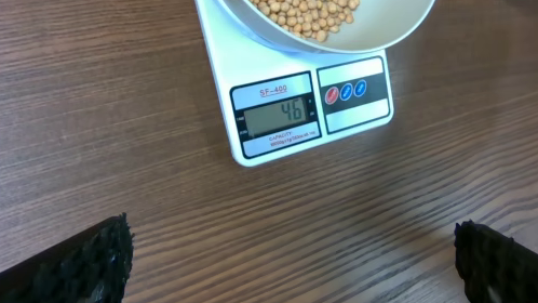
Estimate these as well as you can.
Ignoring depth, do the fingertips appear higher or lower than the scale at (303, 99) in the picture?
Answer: lower
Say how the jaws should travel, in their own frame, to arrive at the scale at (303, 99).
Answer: 1 mm to the right, 39 mm down, 184 mm forward
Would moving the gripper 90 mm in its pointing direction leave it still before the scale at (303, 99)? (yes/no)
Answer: yes
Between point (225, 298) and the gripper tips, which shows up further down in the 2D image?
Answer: point (225, 298)
